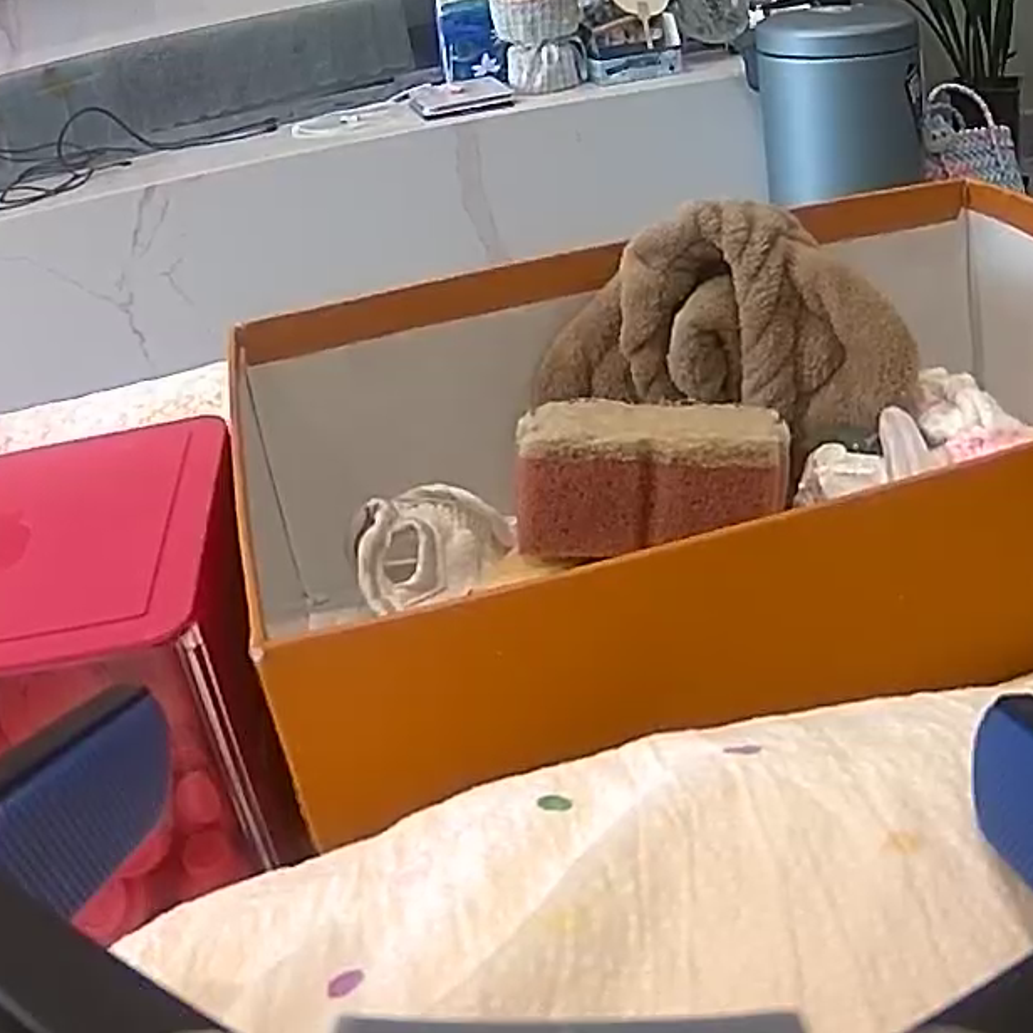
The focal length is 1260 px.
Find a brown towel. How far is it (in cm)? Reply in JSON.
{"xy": [721, 306], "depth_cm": 41.6}
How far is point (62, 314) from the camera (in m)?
1.773
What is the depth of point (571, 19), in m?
1.906
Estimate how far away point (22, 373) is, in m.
1.787
